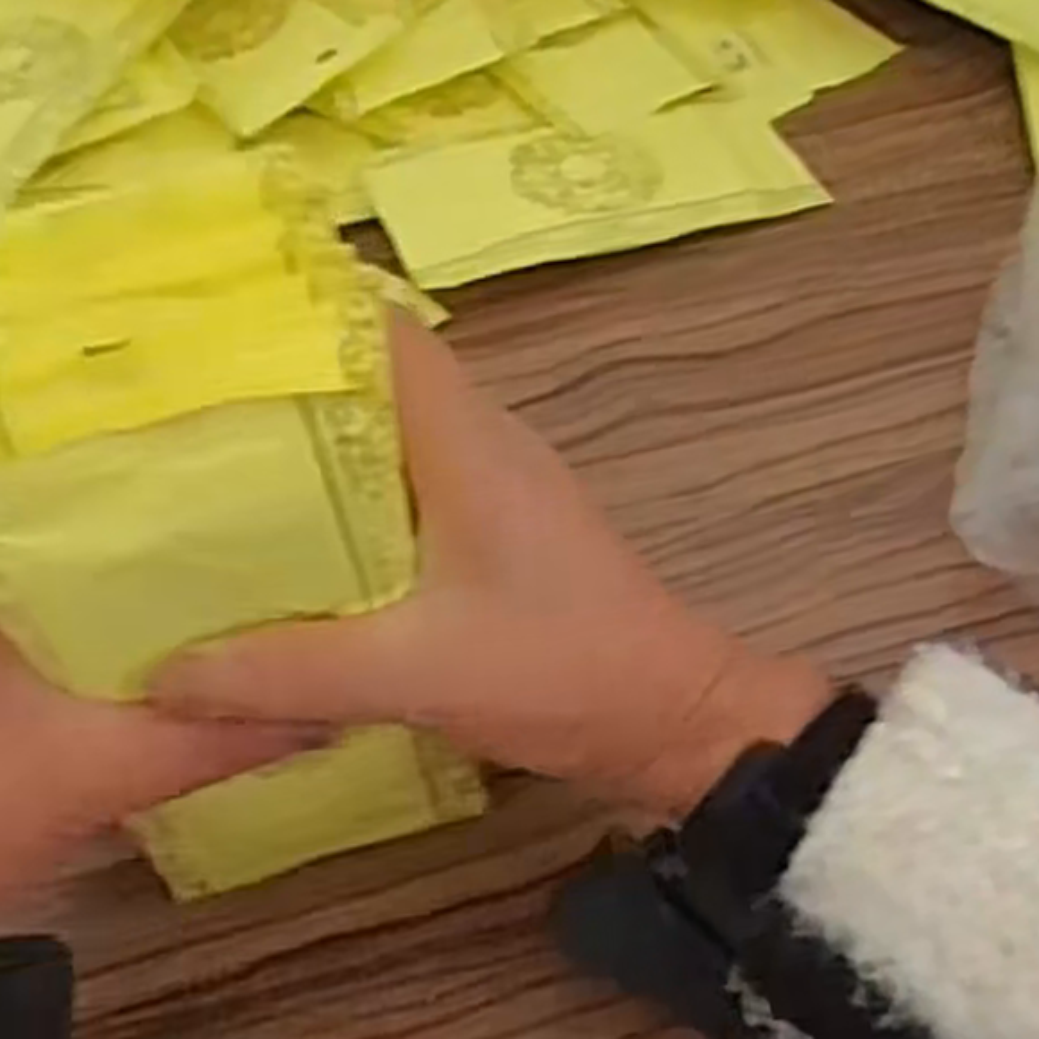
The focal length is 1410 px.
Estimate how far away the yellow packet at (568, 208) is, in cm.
56.6
